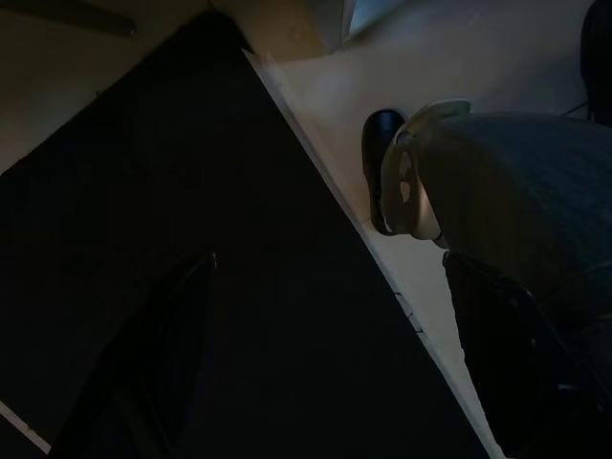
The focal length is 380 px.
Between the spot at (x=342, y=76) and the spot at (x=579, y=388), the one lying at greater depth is the spot at (x=342, y=76).
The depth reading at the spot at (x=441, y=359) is 644 millimeters.
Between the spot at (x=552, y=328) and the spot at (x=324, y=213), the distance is 530 millimeters.
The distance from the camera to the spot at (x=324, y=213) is 598 millimeters.
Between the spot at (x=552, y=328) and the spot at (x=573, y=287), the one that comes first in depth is the spot at (x=552, y=328).
